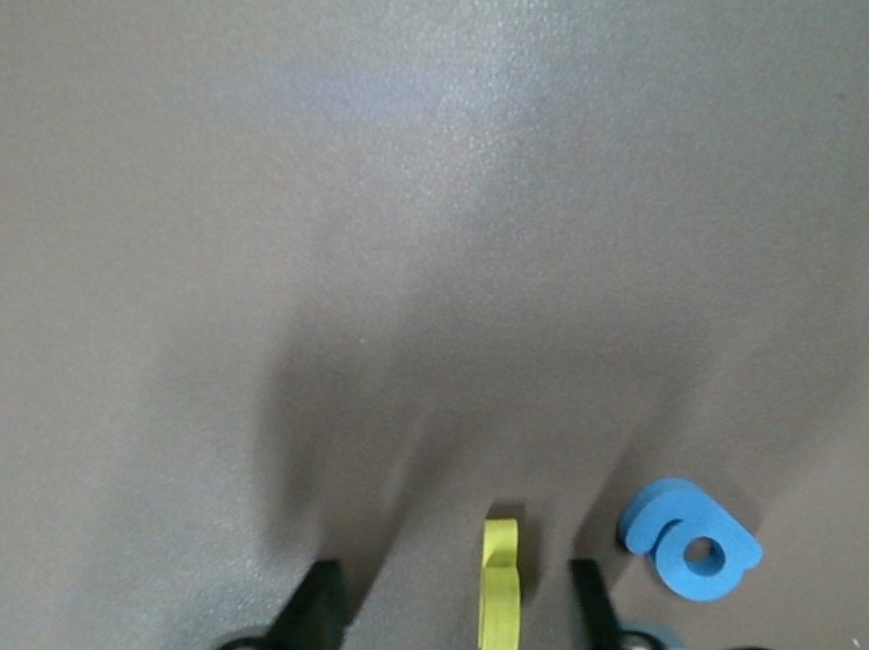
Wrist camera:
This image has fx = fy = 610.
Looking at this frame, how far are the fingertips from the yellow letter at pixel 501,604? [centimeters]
approx 3.1 centimeters
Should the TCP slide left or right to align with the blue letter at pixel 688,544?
Right!
